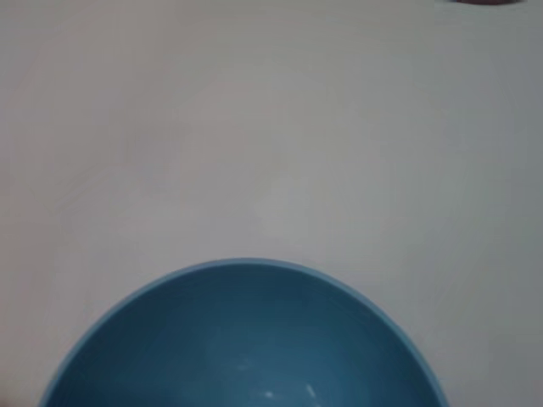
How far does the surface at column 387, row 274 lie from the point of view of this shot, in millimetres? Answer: Roughly 288 mm from the viewpoint.
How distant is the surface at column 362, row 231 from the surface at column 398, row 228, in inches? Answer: Just about 0.8 in.
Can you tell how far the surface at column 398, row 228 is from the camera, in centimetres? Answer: Its depth is about 30.4 cm.
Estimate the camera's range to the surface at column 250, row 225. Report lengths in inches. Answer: 12.2 in, roughly.
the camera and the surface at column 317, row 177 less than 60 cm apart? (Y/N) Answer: Y
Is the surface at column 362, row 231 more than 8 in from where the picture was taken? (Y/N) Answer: Y
